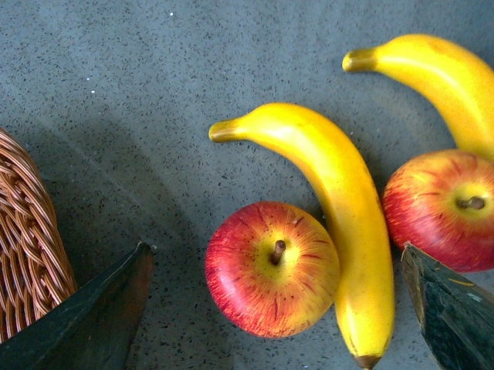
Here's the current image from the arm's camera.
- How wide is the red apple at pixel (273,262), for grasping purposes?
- The red apple at pixel (273,262): about 6.8cm.
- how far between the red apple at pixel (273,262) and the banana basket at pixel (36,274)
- That's roughly 11.3cm.
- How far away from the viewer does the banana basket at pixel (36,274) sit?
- Close to 14.1cm.
